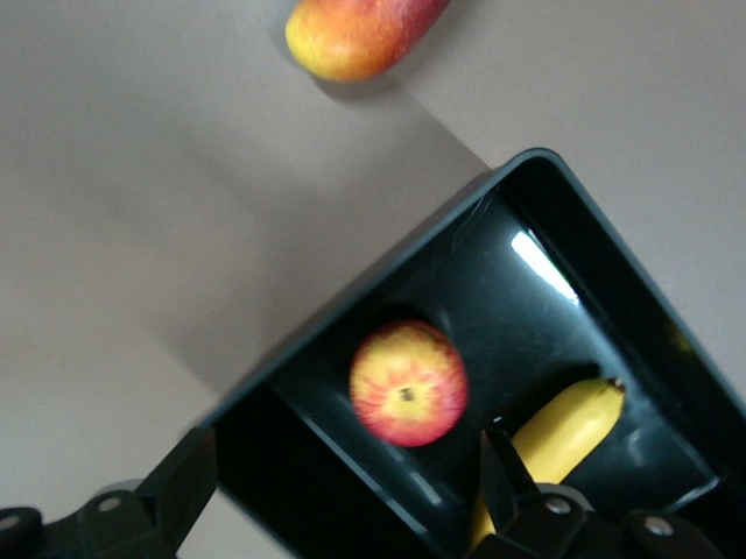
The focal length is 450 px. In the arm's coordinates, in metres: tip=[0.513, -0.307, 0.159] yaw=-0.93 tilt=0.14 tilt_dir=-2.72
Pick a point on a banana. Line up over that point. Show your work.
Banana: at (568, 427)
Going straight down, the gripper lands at: (364, 349)
Error right in the image ≈ 0.132 m
Error up in the image ≈ -0.064 m
Image right, in the arm's axes = (cos(yaw), sin(yaw)) = (cos(-0.93), sin(-0.93)) = (0.598, -0.802)
Image up, in the arm's axes = (-sin(yaw), cos(yaw)) = (0.802, 0.598)
Move = error right × image right + error up × image up = 0.132 × (0.598, -0.802) + (-0.064) × (0.802, 0.598) = (0.028, -0.144) m
New position = tip + move = (0.513, -0.307) + (0.028, -0.144) = (0.541, -0.451) m
Distance to move = √(0.028² + (-0.144)²) = 0.147 m
Lined up already (within 0.02 m)? 0.147 ≥ 0.02, so no
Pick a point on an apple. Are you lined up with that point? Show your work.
Apple: at (408, 373)
Going straight down, the gripper lands at: (364, 349)
Error right in the image ≈ 0.024 m
Error up in the image ≈ -0.009 m
Image right, in the arm's axes = (cos(yaw), sin(yaw)) = (cos(-0.93), sin(-0.93)) = (0.598, -0.802)
Image up, in the arm's axes = (-sin(yaw), cos(yaw)) = (0.802, 0.598)
Move = error right × image right + error up × image up = 0.024 × (0.598, -0.802) + (-0.009) × (0.802, 0.598) = (0.007, -0.025) m
New position = tip + move = (0.513, -0.307) + (0.007, -0.025) = (0.520, -0.332) m
Distance to move = √(0.007² + (-0.025)²) = 0.026 m
Lined up (within 0.02 m)? 0.026 ≥ 0.02, so no
